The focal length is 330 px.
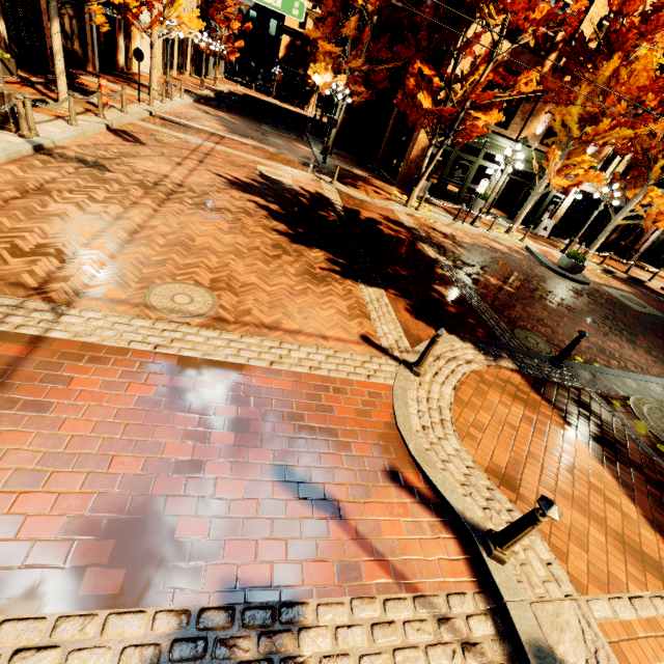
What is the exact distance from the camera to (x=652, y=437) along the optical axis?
5809mm

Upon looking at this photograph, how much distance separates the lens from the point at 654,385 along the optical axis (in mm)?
7566

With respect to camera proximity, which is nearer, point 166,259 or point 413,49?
point 166,259

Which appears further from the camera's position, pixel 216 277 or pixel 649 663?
pixel 216 277

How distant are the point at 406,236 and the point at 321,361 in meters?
8.25

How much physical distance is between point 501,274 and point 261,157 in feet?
36.4

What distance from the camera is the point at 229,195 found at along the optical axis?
30.9ft

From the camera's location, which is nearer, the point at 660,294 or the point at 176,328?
the point at 176,328

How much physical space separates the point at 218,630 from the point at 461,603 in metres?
2.02

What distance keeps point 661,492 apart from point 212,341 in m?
6.65

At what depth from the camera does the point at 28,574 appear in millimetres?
2217

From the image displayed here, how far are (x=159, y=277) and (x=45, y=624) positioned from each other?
4323 millimetres

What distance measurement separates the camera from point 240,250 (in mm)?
6918

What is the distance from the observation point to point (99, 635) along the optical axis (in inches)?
82.6

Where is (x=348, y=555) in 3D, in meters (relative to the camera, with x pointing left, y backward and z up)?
(-0.14, -2.91, -1.96)

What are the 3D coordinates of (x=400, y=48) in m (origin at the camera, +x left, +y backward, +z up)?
(-2.72, -13.10, 11.20)

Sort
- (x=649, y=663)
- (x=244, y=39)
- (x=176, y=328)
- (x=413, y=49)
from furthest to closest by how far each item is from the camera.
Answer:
(x=244, y=39) > (x=413, y=49) > (x=176, y=328) > (x=649, y=663)

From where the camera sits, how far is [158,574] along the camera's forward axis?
7.94 feet

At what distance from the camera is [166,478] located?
2951 millimetres

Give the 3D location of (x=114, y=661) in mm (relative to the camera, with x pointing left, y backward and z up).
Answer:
(1331, -2033, -2017)

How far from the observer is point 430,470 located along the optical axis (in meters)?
3.81

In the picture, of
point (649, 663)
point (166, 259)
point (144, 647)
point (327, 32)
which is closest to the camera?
point (144, 647)

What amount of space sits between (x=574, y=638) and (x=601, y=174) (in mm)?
18593
